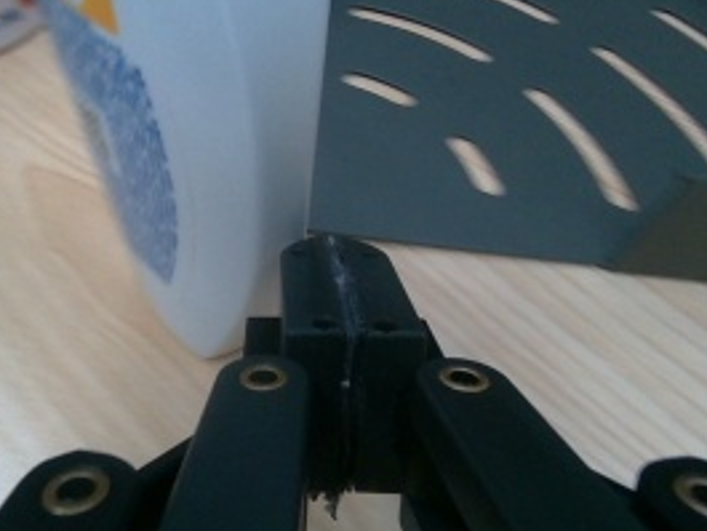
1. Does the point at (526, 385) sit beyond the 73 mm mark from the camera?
yes
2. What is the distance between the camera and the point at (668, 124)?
around 21.6 cm
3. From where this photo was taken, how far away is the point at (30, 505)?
around 5.2 cm
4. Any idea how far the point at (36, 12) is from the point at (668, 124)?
around 23.2 cm
